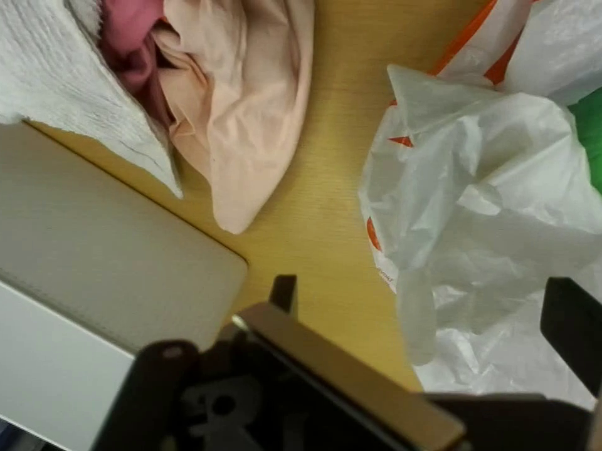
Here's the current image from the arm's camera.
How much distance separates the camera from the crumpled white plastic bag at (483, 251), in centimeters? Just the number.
22.7

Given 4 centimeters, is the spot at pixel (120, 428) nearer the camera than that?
No.

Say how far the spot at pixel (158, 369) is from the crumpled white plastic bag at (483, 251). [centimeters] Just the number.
17.8

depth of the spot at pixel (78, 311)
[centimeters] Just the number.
38.0

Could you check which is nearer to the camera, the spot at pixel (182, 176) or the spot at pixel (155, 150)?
spot at pixel (155, 150)

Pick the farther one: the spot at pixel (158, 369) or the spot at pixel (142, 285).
spot at pixel (142, 285)

